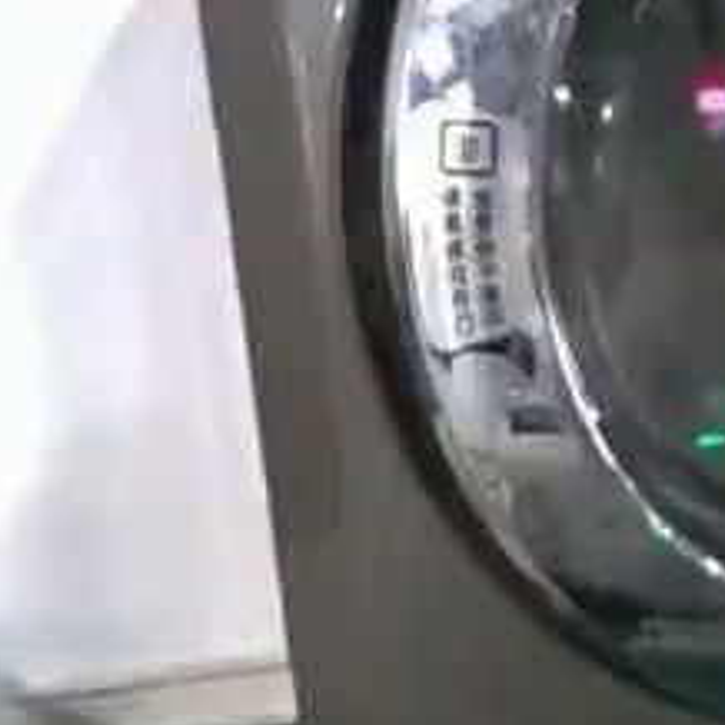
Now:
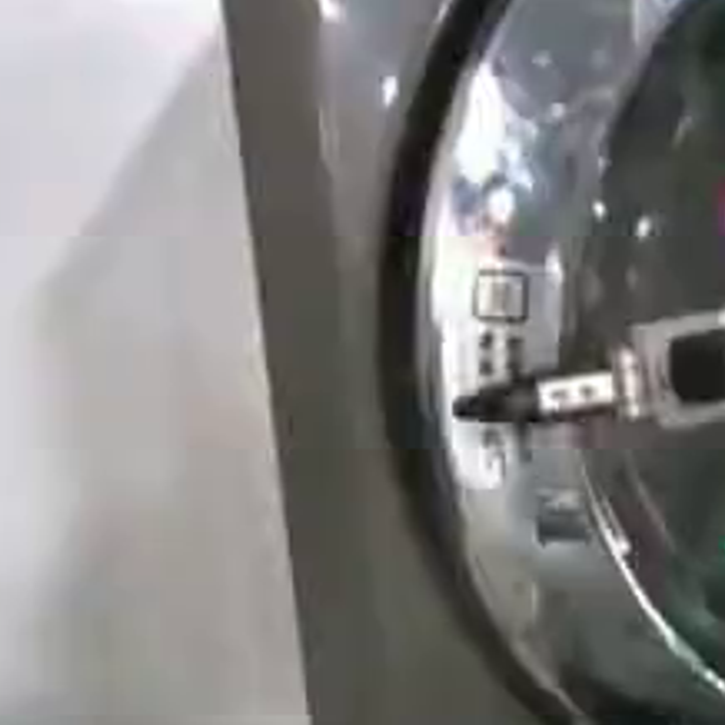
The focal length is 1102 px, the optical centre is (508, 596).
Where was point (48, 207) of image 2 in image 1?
[13, 112]
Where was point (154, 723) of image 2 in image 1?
[134, 641]
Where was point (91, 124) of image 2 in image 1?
[55, 25]
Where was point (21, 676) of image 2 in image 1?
out of view
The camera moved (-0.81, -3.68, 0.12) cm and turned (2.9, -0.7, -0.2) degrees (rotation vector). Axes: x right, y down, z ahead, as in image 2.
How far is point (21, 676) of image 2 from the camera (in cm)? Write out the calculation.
Same point in image 1: out of view, so can't triangulate
Estimated depth ≈ 136.0 cm
